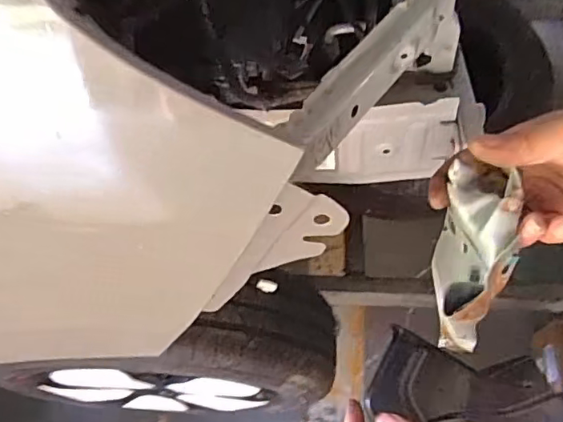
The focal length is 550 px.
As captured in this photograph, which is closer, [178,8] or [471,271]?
[471,271]

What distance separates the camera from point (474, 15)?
121.0 cm

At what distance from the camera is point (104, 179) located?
517 mm

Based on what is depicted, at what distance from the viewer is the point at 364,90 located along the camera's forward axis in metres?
0.488

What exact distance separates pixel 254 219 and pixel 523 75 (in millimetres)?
891

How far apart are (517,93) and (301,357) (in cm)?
81.7

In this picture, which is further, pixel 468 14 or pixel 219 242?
pixel 468 14

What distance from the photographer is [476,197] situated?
1.205ft

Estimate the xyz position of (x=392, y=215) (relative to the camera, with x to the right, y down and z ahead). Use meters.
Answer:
(0.225, 0.011, 1.141)

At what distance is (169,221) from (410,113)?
0.326 meters

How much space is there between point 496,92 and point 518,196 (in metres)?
0.945

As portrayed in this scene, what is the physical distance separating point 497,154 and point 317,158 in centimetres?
17.2

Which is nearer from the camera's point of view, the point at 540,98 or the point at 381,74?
the point at 381,74

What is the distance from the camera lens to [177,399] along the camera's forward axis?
0.885m

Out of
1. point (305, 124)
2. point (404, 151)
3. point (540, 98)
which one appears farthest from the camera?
point (540, 98)

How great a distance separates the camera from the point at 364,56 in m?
0.493

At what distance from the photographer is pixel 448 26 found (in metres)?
0.645

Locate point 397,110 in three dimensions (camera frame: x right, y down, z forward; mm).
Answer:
(138, -120, 676)

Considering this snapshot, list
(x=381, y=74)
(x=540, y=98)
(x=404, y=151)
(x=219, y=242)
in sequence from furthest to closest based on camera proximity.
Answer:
1. (x=540, y=98)
2. (x=404, y=151)
3. (x=219, y=242)
4. (x=381, y=74)

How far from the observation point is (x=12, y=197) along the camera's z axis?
0.496 metres

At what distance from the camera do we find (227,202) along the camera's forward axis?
0.541 metres

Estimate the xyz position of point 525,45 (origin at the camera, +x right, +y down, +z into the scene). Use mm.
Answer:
(511, -346, 1203)

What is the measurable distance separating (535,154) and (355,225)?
76.6 centimetres
